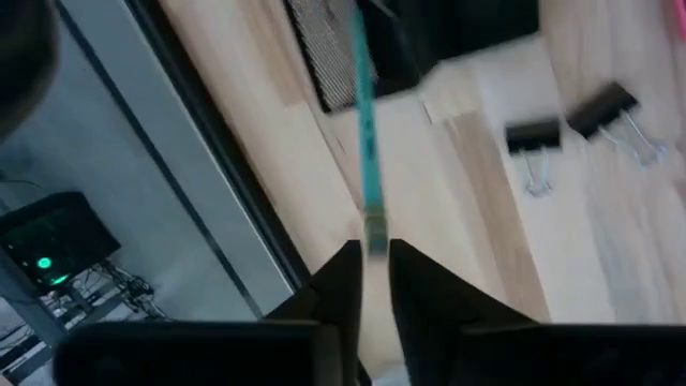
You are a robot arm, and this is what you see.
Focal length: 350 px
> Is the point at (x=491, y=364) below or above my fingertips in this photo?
below
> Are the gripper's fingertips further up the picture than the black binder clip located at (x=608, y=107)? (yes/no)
no
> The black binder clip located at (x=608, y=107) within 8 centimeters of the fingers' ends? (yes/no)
no
